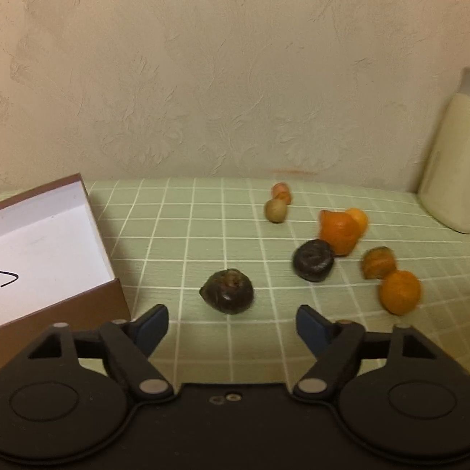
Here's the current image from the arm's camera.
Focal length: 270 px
Please work out how wide the dark round fruit near (313, 256) is. Report lengths in cm.
approx. 3.6 cm
How far is the dark round fruit near (313, 256) from me, looking through this camera, in cm?
approx. 22.9 cm
